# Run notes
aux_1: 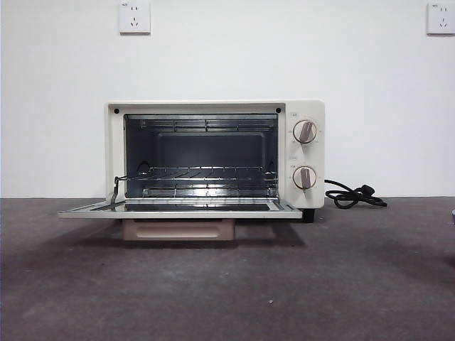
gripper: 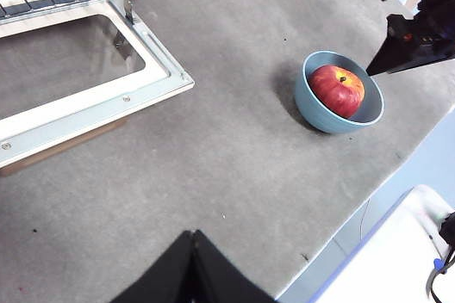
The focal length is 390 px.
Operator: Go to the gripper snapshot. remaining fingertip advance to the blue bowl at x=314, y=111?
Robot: 38 cm from the fingertips.
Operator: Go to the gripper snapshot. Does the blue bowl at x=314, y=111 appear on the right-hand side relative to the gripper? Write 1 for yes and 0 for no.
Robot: 1
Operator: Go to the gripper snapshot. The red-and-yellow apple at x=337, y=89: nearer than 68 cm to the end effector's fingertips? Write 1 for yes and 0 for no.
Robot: 1
